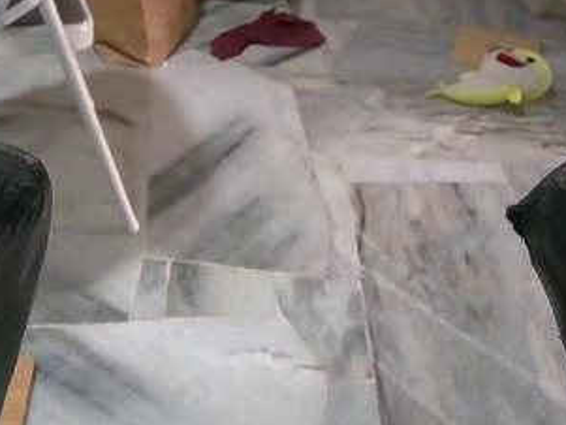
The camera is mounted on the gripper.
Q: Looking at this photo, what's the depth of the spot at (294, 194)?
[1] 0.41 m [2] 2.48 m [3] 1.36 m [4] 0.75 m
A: 3
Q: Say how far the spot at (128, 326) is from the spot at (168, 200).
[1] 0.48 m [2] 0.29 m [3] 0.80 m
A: 2
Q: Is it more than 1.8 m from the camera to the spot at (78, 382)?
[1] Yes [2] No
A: 2
